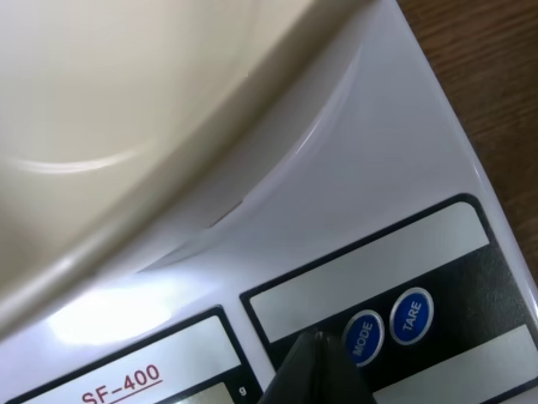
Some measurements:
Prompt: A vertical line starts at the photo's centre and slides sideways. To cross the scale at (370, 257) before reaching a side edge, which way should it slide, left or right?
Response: right

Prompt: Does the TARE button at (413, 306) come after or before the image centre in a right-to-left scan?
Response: before

